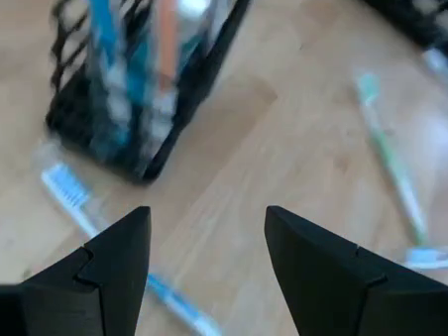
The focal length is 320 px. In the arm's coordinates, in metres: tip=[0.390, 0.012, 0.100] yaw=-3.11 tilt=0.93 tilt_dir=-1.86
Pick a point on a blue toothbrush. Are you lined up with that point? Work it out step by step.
Blue toothbrush: pixel (70, 192)
Where the gripper would land, going straight down: (129, 270)
Error right in the picture ≈ -0.041 m
Error up in the picture ≈ 0.041 m
Picture right, in the arm's axes = (cos(yaw), sin(yaw)) = (cos(-3.11), sin(-3.11)) = (-1.000, -0.032)
Picture up, in the arm's axes = (-sin(yaw), cos(yaw)) = (0.032, -1.000)
Move = error right × picture right + error up × picture up = -0.041 × (-1.000, -0.032) + 0.041 × (0.032, -1.000) = (0.042, -0.040) m
Goal = tip + move = (0.390, 0.012) + (0.042, -0.040) = (0.432, -0.028) m
Length of the move = √(0.042² + (-0.040)²) = 0.058 m
Lined up (within 0.02 m)? 0.058 ≥ 0.02, so no
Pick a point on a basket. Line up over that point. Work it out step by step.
Basket: pixel (140, 128)
Where the gripper would land, going straight down: (129, 270)
Error right in the picture ≈ -0.012 m (as if seen from straight overhead; perspective puts the point's pixel right of the landing spot)
Error up in the picture ≈ 0.069 m
Picture right, in the arm's axes = (cos(yaw), sin(yaw)) = (cos(-3.11), sin(-3.11)) = (-1.000, -0.032)
Picture up, in the arm's axes = (-sin(yaw), cos(yaw)) = (0.032, -1.000)
Move = error right × picture right + error up × picture up = -0.012 × (-1.000, -0.032) + 0.069 × (0.032, -1.000) = (0.014, -0.069) m
Goal = tip + move = (0.390, 0.012) + (0.014, -0.069) = (0.404, -0.057) m
Length of the move = √(0.014² + (-0.069)²) = 0.070 m
Lined up before the move (within 0.02 m)? 0.070 ≥ 0.02, so no
